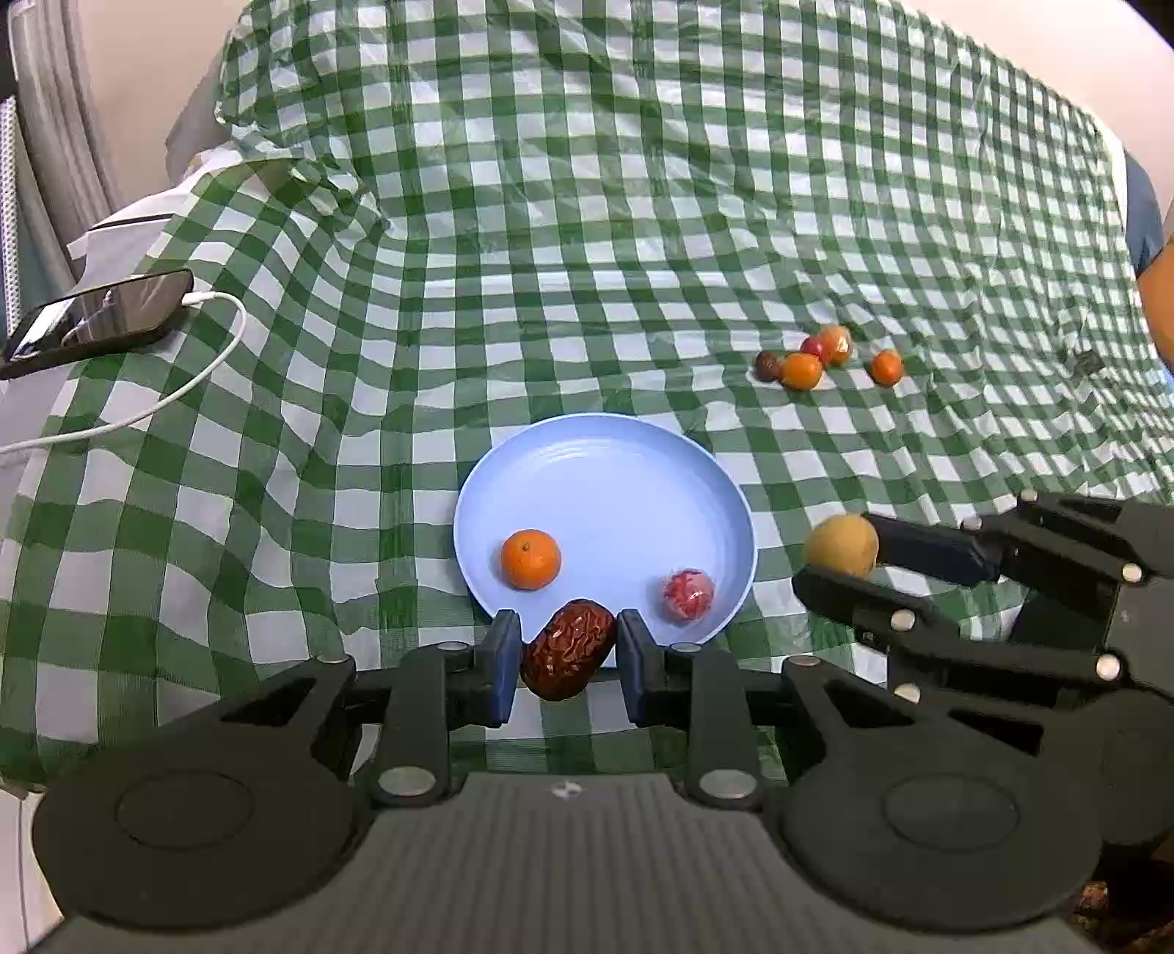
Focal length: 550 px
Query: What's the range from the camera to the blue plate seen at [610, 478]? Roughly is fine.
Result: 40 centimetres.
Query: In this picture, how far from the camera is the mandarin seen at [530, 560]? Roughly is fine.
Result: 33 centimetres.
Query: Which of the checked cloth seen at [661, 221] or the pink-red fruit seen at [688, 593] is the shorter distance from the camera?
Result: The pink-red fruit.
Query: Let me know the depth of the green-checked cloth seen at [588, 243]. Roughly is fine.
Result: 61 centimetres.
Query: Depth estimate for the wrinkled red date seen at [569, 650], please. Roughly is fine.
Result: 13 centimetres.
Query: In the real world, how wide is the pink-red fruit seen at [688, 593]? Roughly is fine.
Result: 3 centimetres.
